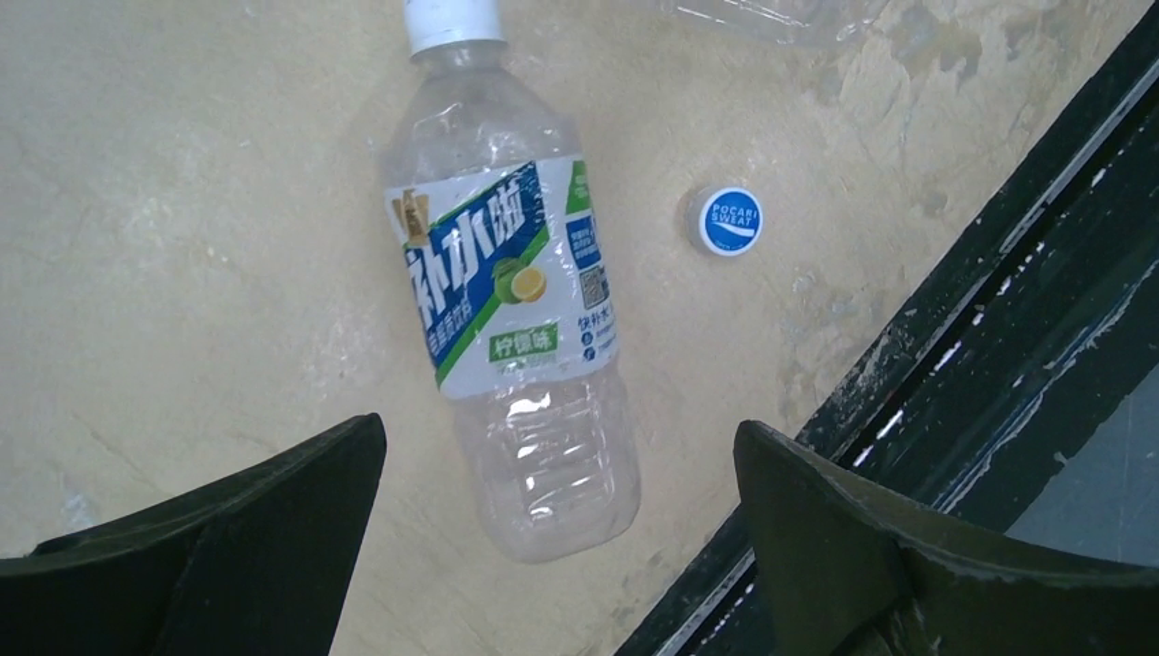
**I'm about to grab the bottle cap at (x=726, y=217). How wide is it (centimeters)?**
3.2

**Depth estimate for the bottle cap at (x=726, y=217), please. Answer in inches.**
9.7

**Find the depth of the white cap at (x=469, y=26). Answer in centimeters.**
18.1

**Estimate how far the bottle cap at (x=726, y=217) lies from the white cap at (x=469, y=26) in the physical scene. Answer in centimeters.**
12.4

